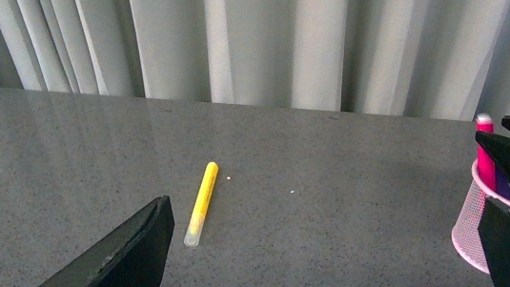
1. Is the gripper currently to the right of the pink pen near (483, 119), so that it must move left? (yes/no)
no
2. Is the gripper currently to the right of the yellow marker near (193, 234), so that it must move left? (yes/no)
yes
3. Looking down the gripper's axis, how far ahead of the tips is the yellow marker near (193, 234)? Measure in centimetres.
22.0 centimetres
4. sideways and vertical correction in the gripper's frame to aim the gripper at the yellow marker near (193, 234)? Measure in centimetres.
10.9 centimetres left, 22.8 centimetres down
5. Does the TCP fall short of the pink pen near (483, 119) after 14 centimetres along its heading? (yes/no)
yes
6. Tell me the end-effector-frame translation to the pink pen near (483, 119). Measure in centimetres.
17.9 centimetres right, 10.1 centimetres down, 24.2 centimetres forward
